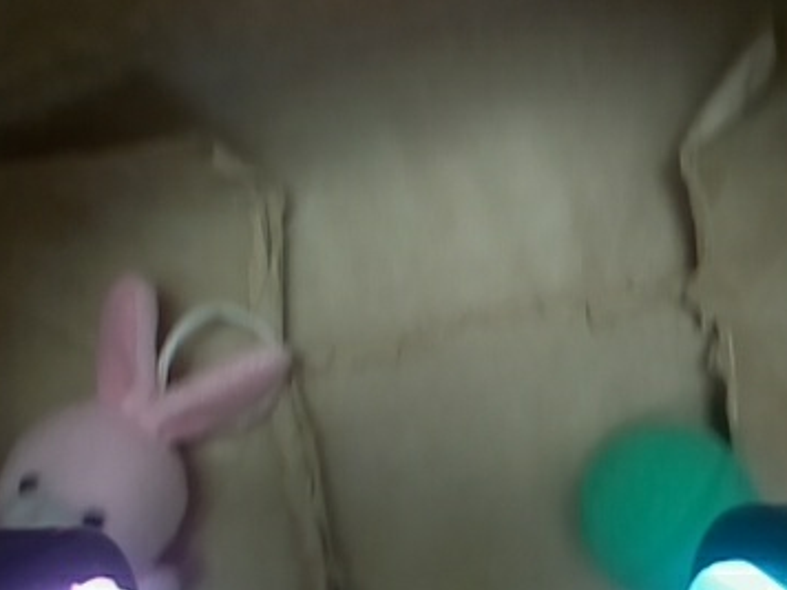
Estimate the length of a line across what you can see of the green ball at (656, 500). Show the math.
True size ≈ 3.8 cm
Endpoints: (603, 573), (707, 432)
Size in the image = √((707 - 603)² + (573 - 432)²) = 175 px
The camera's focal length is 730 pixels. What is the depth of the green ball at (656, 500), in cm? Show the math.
Distance from the camera = focal length × true size / size in the image = 730 × 3.8 / 175 = 15.9 cm
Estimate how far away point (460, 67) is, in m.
0.171
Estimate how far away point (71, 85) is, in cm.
15.3
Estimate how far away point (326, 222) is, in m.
0.175
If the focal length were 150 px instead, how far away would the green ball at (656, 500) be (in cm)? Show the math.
Distance from the camera = focal length × true size / size in the image = 150 × 3.8 / 175 = 3.3 cm
